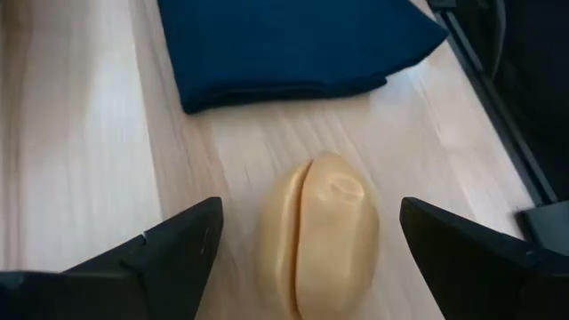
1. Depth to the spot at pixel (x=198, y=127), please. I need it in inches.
4.7
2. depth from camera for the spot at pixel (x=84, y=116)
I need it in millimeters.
111
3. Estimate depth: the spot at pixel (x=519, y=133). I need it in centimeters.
16.3
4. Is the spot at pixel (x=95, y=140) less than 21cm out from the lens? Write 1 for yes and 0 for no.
1
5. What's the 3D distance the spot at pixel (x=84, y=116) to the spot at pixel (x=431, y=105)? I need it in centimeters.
16.3
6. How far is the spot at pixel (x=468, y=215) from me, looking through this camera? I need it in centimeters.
13.1
